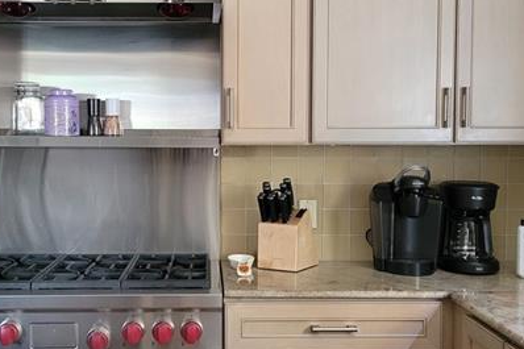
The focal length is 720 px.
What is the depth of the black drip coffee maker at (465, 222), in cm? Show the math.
Edge pixels: (468, 180), (468, 275)
Physical span ~ 34.0 cm
Span in pixels = 275 - 180 = 95 px
Distance from the camera = focal length * physical span / span in pixels = 720 * 34.0 / 95 = 257.7 cm
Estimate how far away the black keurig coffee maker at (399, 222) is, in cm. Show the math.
Edge pixels: (413, 167), (413, 277)
Physical span ~ 38.2 cm
Span in pixels = 277 - 167 = 110 px
Distance from the camera = focal length * physical span / span in pixels = 720 * 38.2 / 110 = 250.0 cm
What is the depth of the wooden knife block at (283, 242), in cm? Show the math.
Edge pixels: (297, 213), (297, 273)
Physical span ~ 21.2 cm
Span in pixels = 273 - 213 = 60 px
Distance from the camera = focal length * physical span / span in pixels = 720 * 21.2 / 60 = 254.4 cm
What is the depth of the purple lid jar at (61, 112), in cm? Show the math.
Edge pixels: (61, 88), (61, 136)
Physical span ~ 17.3 cm
Span in pixels = 136 - 88 = 48 px
Distance from the camera = focal length * physical span / span in pixels = 720 * 17.3 / 48 = 259.5 cm
